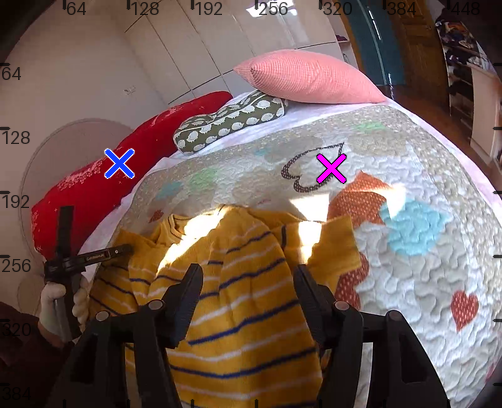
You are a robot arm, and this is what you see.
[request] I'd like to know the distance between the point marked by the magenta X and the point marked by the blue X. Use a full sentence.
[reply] Going straight from the point marked by the magenta X to the point marked by the blue X covers 0.746 m.
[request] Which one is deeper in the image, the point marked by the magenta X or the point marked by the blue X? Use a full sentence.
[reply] Ranking the point marked by the blue X and the point marked by the magenta X by depth, the farther comes out as the point marked by the blue X.
